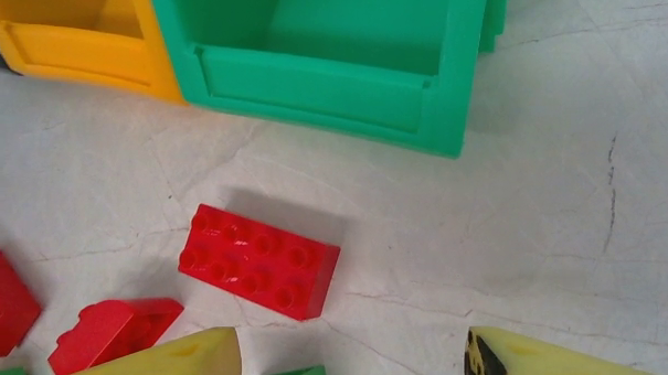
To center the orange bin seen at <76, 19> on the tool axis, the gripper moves 6.3 in left and 2.0 in up.
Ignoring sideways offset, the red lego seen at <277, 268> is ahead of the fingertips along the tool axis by 2.9 in.
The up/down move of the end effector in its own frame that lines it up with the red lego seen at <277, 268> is 1.4 in down.
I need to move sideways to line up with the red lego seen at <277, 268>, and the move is 1.1 in left.
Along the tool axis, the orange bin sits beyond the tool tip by 7.8 in.
